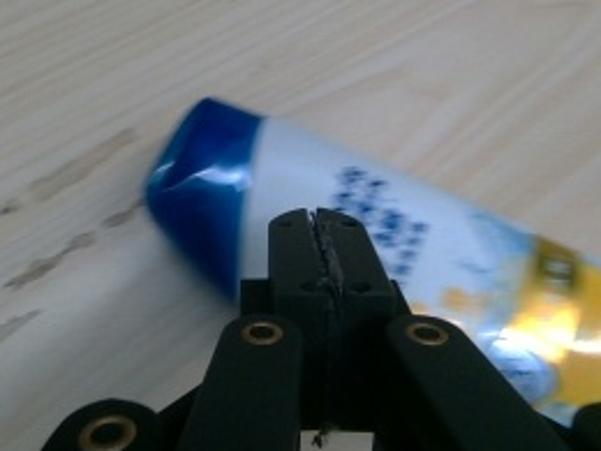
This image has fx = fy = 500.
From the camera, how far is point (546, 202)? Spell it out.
Eighteen centimetres
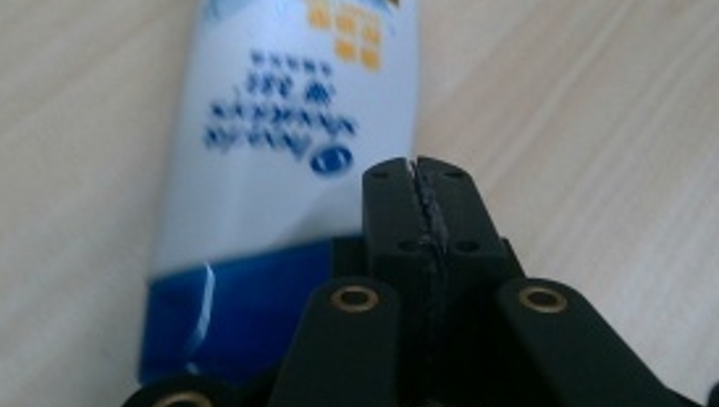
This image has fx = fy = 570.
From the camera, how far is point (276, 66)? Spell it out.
Fourteen centimetres
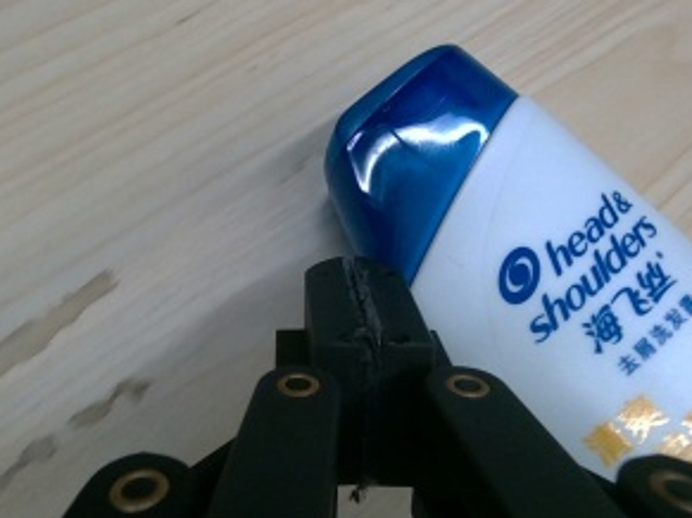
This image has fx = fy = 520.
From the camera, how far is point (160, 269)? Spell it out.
Twelve centimetres
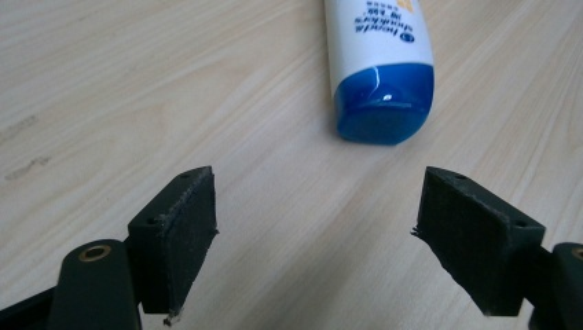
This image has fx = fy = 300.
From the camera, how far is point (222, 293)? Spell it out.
Twelve centimetres
